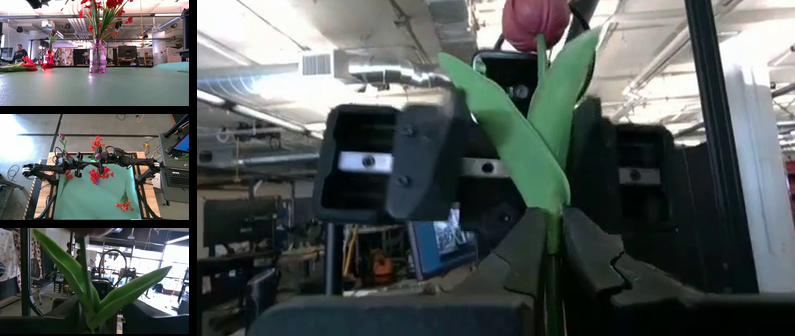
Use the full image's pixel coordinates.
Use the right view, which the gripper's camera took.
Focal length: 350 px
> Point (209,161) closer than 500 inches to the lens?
yes
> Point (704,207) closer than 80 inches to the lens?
no
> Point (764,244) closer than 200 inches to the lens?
yes
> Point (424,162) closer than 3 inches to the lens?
no
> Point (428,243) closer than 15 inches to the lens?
no
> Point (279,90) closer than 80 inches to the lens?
no
